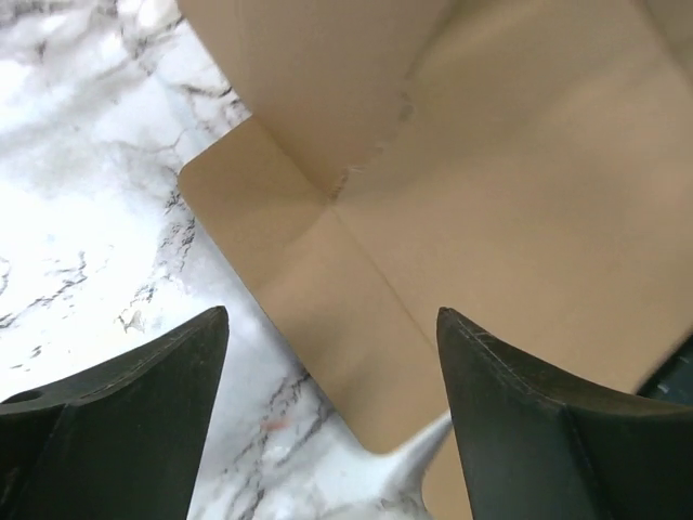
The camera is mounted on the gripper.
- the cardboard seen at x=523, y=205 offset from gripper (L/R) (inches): 4.2 right
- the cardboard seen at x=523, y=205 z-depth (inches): 9.6
